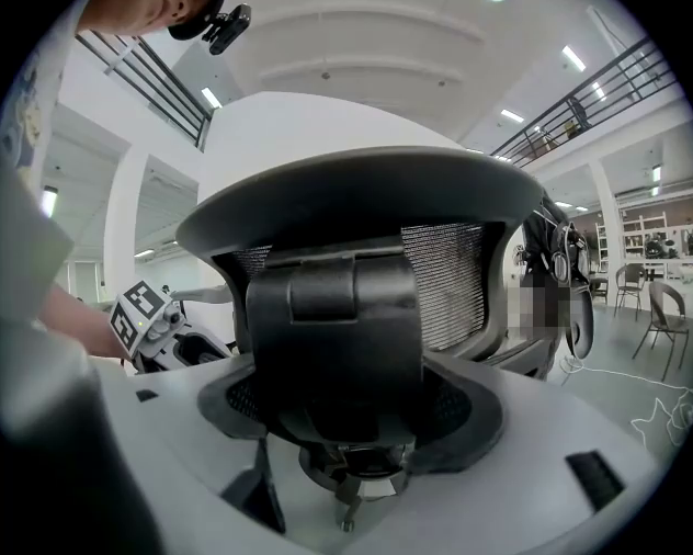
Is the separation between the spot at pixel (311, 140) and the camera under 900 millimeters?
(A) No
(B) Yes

(A)

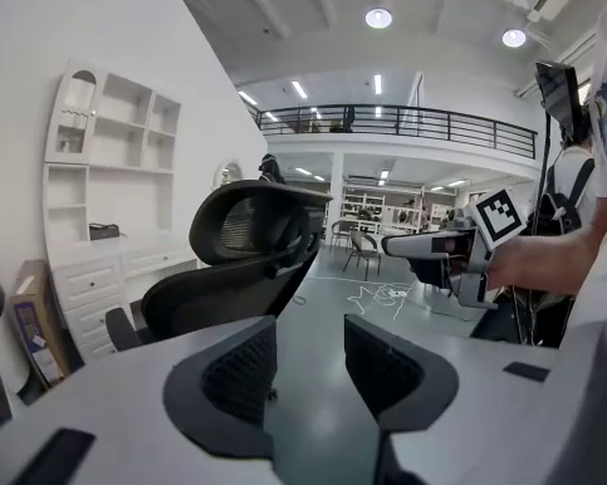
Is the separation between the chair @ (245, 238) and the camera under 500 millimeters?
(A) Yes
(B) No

(A)

